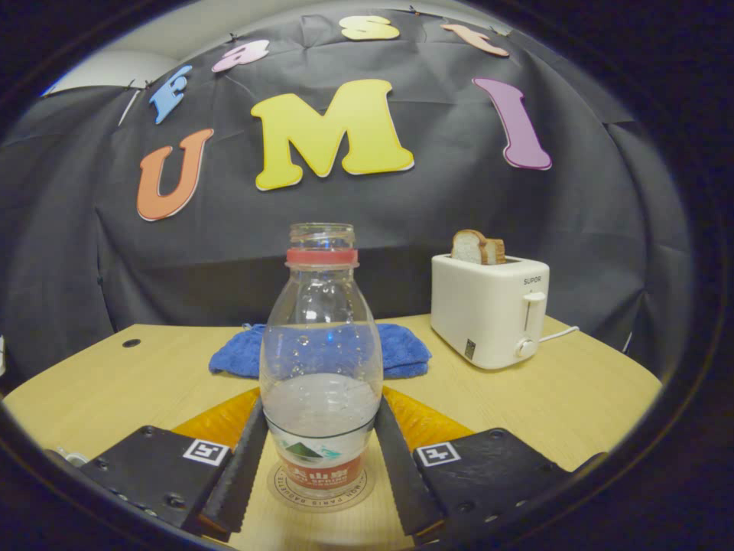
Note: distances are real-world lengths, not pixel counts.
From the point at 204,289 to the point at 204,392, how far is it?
37.8cm

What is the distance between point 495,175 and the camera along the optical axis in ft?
1.384

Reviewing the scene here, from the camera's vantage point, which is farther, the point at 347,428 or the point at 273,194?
the point at 273,194

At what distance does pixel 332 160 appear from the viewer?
46.1 cm

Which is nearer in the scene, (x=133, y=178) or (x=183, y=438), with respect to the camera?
(x=183, y=438)

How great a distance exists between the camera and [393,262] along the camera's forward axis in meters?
0.501

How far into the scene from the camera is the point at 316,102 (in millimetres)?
437

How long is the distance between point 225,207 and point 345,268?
1.788 ft

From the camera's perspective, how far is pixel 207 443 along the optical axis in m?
0.053

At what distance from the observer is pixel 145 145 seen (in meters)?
0.488

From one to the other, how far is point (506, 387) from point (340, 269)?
0.305 metres

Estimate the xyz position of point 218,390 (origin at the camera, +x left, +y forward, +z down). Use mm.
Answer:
(206, 266, 190)

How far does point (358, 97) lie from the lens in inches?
16.67

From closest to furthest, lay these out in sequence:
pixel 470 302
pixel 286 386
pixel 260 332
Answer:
pixel 286 386, pixel 470 302, pixel 260 332

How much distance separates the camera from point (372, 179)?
0.460m

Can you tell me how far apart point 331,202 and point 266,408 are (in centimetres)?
45.7

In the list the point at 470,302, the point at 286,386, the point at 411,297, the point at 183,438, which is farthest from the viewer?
the point at 411,297

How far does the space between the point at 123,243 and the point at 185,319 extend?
431mm

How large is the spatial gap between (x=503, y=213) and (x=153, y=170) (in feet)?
3.337

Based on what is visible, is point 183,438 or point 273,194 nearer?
point 183,438

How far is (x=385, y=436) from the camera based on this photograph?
0.091 metres

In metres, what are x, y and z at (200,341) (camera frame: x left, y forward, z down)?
(0.367, 0.437, 0.171)

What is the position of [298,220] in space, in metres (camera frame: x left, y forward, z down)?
(0.142, 0.491, -0.134)
